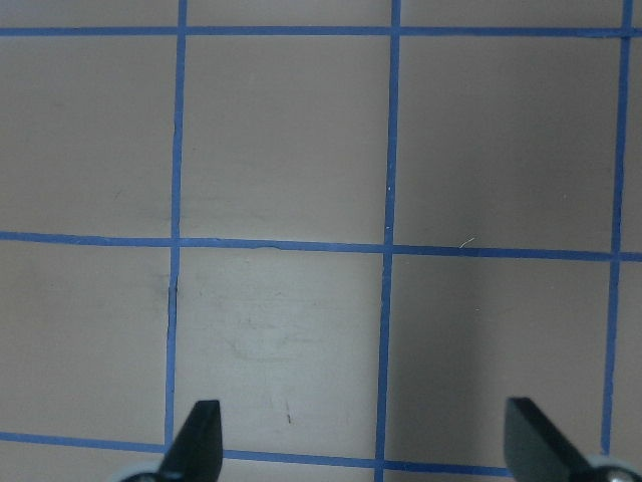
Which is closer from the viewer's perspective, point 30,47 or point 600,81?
point 600,81

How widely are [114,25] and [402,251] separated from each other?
419 millimetres

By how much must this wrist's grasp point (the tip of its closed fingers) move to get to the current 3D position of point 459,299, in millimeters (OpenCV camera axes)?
(135, 7, 347)

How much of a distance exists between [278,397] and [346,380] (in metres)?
0.08

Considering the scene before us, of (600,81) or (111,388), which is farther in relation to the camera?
(111,388)

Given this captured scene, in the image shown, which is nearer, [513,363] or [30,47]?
[513,363]

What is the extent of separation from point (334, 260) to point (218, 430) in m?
0.38

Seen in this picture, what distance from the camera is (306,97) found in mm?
518

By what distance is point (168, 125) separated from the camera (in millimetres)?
530

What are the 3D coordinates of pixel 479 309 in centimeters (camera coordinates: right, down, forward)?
(16.9, 7.6, 50.6)

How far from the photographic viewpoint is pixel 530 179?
50.1 cm

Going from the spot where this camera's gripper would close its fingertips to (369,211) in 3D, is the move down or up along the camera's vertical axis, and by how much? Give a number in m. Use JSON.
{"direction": "up", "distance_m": 0.090}

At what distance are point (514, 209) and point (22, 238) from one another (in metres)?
0.56

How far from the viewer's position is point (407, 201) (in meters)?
0.51

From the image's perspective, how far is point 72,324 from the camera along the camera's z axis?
0.54 m

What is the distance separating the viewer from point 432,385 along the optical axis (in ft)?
1.68

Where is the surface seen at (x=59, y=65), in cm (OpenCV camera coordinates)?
(-31.0, -20.3, 53.8)

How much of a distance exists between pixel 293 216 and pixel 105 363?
0.28 meters

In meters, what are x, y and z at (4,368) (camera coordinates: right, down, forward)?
(-0.380, 0.151, 0.546)

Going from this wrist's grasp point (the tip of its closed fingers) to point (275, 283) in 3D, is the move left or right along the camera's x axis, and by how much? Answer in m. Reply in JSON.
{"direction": "left", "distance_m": 0.068}

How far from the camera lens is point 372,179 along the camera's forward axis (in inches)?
20.22

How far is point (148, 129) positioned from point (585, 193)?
48.8cm

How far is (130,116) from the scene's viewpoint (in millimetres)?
533

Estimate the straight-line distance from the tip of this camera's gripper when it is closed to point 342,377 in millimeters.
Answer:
370

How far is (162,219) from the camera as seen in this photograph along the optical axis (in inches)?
20.91
